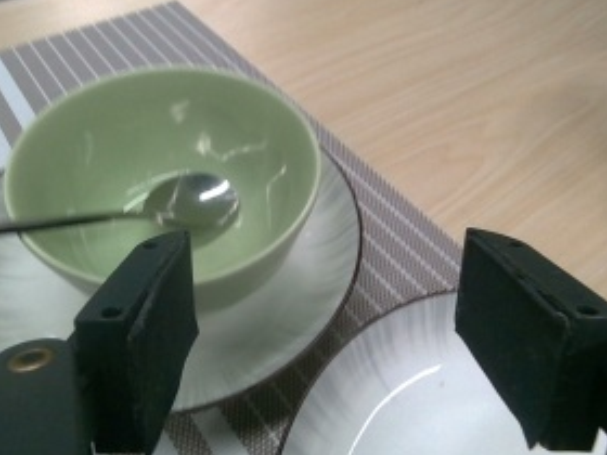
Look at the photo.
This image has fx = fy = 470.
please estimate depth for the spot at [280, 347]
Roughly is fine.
193mm
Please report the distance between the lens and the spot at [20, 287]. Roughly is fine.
213mm
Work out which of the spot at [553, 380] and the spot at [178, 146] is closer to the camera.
the spot at [553, 380]
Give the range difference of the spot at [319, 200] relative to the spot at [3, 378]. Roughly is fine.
184mm
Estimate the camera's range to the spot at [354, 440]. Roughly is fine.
175mm
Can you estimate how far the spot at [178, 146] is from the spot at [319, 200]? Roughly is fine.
79mm
